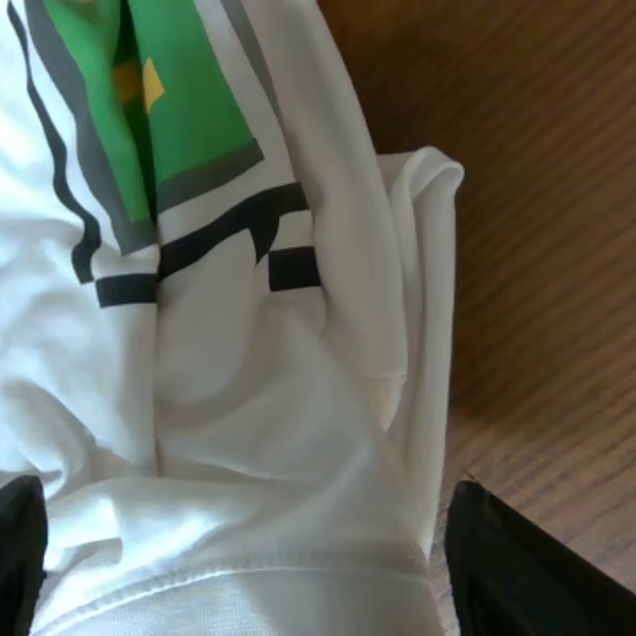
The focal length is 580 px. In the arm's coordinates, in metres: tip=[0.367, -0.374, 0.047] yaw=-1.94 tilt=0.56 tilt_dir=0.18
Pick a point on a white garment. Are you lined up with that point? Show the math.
White garment: pixel (219, 416)
Going straight down, the gripper lands at: (270, 502)
Error right in the image ≈ -0.013 m
Error up in the image ≈ 0.014 m
Image right, in the arm's axes = (cos(yaw), sin(yaw)) = (cos(-1.94), sin(-1.94)) = (-0.361, -0.933)
Image up, in the arm's axes = (-sin(yaw), cos(yaw)) = (0.933, -0.361)
Move = error right × image right + error up × image up = -0.013 × (-0.361, -0.933) + 0.014 × (0.933, -0.361) = (0.018, 0.007) m
New position = tip + move = (0.367, -0.374) + (0.018, 0.007) = (0.385, -0.367) m
Distance to move = √(0.018² + 0.007²) = 0.019 m
Lined up (within 0.02 m)? 0.019 < 0.02, so yes
